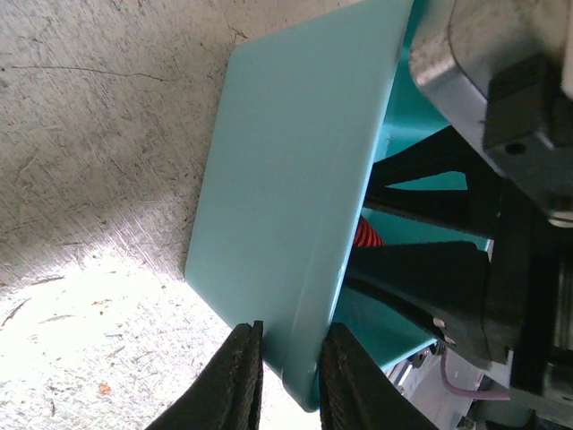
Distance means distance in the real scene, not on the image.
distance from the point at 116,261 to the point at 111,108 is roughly 0.049 m
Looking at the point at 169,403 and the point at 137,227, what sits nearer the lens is the point at 137,227.
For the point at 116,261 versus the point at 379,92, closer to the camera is the point at 379,92.
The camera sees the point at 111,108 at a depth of 0.103 m.
